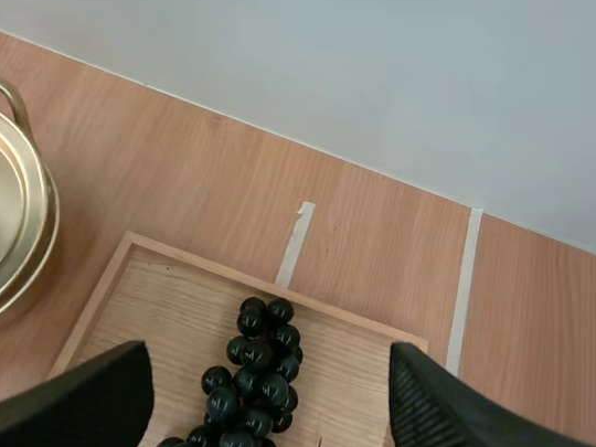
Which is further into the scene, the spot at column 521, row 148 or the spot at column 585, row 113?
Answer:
the spot at column 521, row 148
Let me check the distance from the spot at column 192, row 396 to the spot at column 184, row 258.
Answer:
10.6 centimeters
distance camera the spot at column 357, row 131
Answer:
38.8 centimeters
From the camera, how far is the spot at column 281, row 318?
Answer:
31.3 centimeters
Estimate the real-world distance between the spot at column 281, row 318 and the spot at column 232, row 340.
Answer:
3.9 centimeters
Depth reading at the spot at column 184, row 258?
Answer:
34.3 centimeters
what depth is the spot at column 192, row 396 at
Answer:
31.9 centimeters
